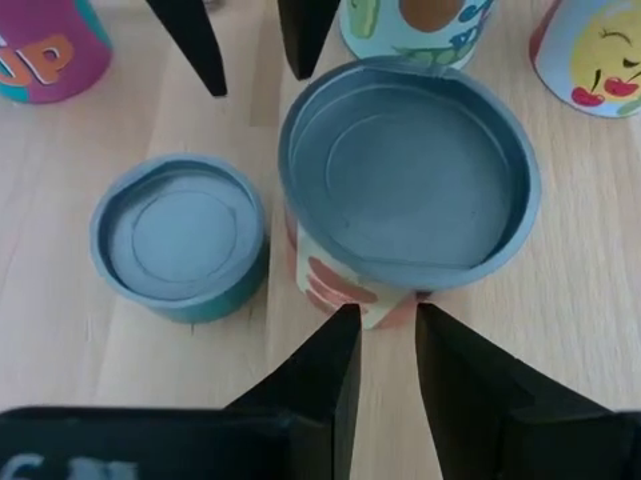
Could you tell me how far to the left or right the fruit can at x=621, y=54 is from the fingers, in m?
For the fruit can at x=621, y=54: 0.095 metres to the right.
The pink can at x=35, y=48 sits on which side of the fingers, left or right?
Left.
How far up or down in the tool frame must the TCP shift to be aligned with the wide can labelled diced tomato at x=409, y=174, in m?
The TCP, moving up or down in gripper coordinates to center on the wide can labelled diced tomato at x=409, y=174, needs to go 0.034 metres up.
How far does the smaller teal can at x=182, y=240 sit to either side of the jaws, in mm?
Looks like 75 millimetres to the left.
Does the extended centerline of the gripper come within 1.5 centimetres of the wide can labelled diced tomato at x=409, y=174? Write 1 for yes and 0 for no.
0
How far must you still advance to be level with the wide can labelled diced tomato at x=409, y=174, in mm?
About 17 millimetres, forward only.
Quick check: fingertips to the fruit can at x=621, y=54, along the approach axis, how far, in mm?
82 millimetres along the approach axis.
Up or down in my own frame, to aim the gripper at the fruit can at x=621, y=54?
In the gripper's frame, the vertical direction toward the fruit can at x=621, y=54 is up.
